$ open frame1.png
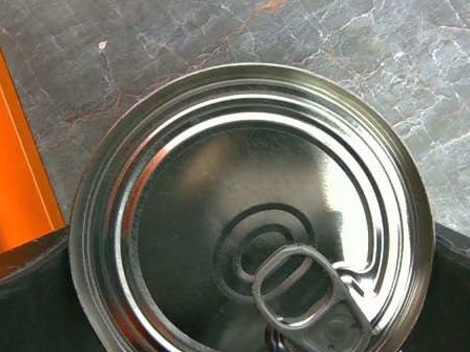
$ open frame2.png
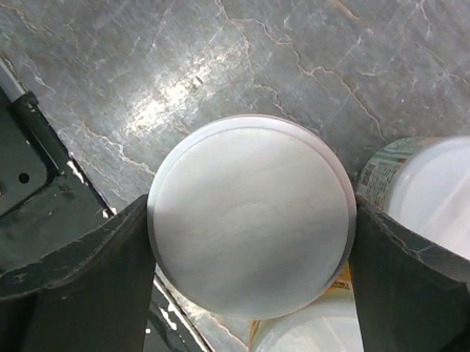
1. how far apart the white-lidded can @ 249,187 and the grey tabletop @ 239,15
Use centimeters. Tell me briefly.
Just about 14.3 cm.
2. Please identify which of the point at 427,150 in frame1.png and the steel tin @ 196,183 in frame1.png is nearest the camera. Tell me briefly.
the steel tin @ 196,183 in frame1.png
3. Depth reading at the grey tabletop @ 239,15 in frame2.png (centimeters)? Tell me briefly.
About 23.4 cm.
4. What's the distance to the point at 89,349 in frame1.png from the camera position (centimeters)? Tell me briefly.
Maybe 11.7 cm.
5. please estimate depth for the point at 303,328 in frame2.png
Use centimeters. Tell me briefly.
Its depth is about 16.2 cm.
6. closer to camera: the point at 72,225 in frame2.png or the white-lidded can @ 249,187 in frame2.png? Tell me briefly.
The closer one is the white-lidded can @ 249,187 in frame2.png.
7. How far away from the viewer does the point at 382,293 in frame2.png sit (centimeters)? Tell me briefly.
Maybe 10.3 cm.
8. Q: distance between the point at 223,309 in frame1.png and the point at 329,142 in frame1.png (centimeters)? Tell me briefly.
Approximately 4.7 cm.
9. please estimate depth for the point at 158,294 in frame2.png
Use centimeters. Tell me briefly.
That's 25.6 cm.
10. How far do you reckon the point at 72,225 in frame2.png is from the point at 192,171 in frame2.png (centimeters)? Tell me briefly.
They're about 15.3 cm apart.
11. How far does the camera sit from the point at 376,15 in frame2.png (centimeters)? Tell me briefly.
Estimated at 22.8 cm.
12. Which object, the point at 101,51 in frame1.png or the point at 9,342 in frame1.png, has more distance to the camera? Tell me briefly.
I'd go with the point at 101,51 in frame1.png.
